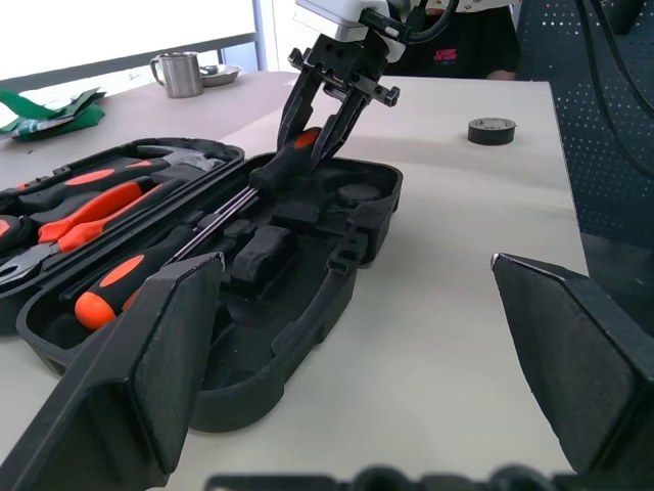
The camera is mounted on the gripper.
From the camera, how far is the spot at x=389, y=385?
Around 17.8 centimetres.
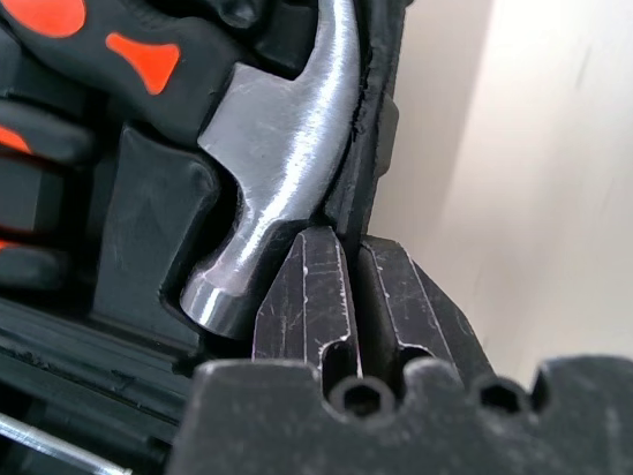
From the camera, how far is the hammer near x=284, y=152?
Around 9.8 centimetres.
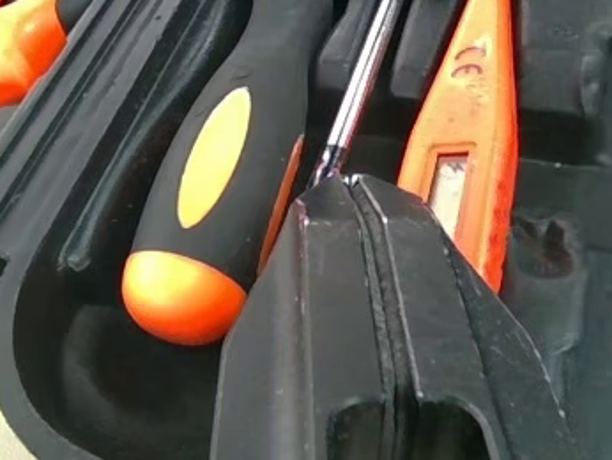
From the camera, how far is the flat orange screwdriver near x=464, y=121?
Around 11.6 centimetres.
